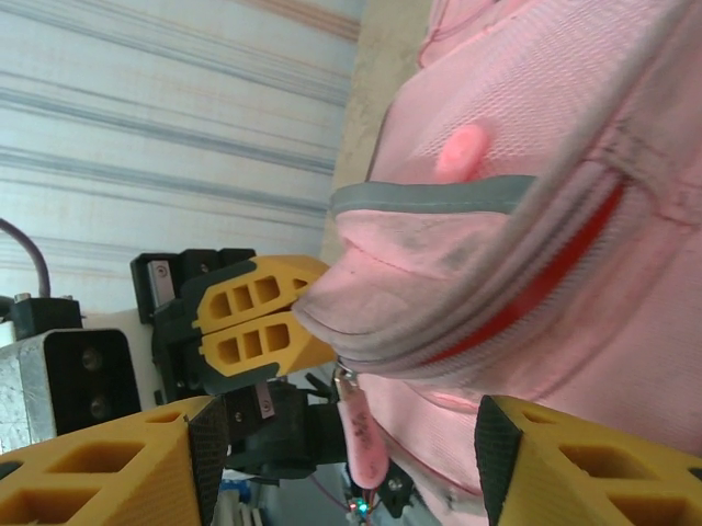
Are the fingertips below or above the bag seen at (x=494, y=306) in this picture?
The fingertips appear below the bag seen at (x=494, y=306) in the picture.
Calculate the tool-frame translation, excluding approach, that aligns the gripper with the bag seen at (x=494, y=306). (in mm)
The gripper should go 30 mm right and 23 mm up.
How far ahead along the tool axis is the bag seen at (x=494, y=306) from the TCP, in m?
Roughly 0.008 m ahead of the tips.
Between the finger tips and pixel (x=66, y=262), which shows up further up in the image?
Pixel (x=66, y=262) is further up in the image.
